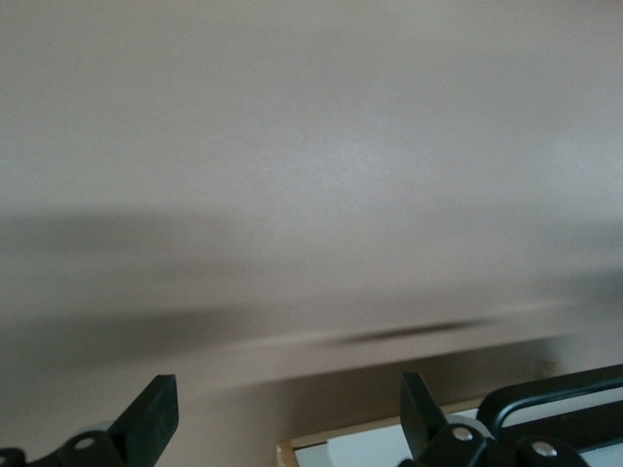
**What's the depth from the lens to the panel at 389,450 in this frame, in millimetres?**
333 millimetres

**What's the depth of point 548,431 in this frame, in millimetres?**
251 millimetres

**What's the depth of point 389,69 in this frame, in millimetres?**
319 millimetres

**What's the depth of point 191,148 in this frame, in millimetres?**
283 millimetres

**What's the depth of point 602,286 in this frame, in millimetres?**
427 millimetres

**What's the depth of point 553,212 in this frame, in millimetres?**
392 millimetres

